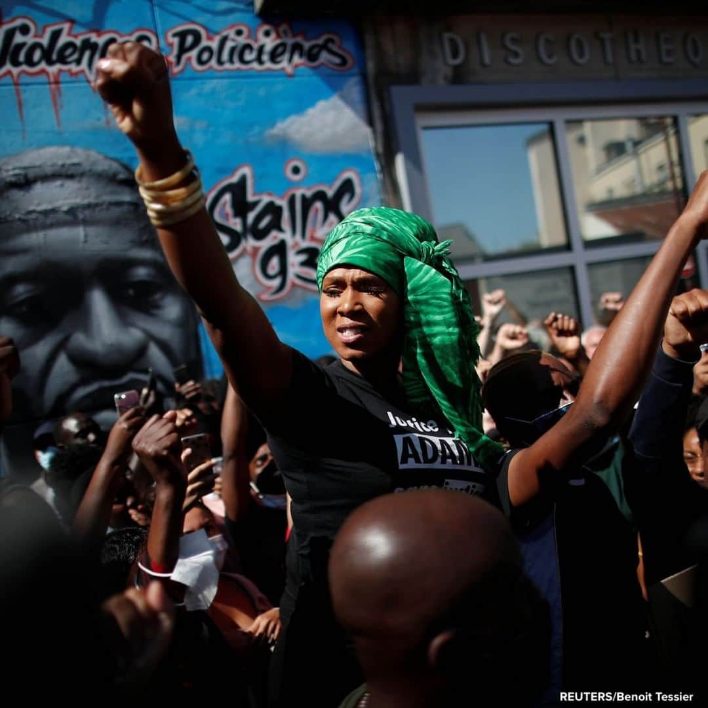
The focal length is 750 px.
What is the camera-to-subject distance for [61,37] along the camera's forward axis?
14.6ft

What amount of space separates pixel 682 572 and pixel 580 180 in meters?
4.33

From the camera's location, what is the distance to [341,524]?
1508mm

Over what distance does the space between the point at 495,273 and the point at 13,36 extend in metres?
3.47

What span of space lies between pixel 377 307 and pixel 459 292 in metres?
0.22

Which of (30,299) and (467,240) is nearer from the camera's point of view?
(30,299)

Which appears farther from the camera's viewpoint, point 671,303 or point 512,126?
point 512,126

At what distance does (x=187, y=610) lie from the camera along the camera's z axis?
213 cm

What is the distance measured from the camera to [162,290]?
4.57 m

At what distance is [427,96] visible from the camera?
17.0 ft

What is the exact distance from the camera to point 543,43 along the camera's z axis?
5570 millimetres

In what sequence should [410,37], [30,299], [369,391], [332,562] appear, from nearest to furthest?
[332,562]
[369,391]
[30,299]
[410,37]

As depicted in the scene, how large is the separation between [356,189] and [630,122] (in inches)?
101

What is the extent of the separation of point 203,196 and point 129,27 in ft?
13.2

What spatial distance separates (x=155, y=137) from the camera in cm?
112

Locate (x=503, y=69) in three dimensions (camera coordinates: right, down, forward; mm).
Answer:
(1094, -2075, 5453)

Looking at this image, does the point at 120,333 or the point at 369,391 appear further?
the point at 120,333

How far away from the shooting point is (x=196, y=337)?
15.1 ft

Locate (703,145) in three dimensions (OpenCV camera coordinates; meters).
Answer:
(2.92, -1.74, 6.23)

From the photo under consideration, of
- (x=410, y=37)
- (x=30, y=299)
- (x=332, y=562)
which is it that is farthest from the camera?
(x=410, y=37)

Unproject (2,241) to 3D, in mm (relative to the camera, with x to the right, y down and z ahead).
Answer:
(-2026, -648, 4301)

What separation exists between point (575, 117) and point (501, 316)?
1722mm

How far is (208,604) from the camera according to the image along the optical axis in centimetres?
227
